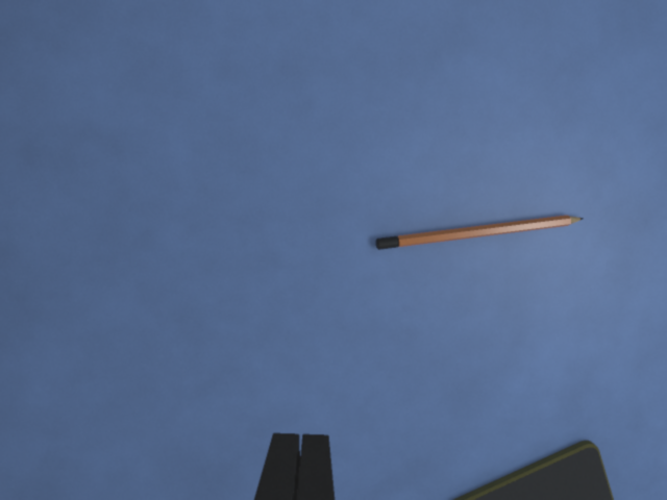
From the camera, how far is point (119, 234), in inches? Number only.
13.0
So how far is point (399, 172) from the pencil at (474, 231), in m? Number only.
0.064
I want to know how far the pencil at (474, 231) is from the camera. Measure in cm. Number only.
35.7
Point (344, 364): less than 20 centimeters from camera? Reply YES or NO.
NO.
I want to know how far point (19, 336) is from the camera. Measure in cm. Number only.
33.5
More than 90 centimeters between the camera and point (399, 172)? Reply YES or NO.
NO.
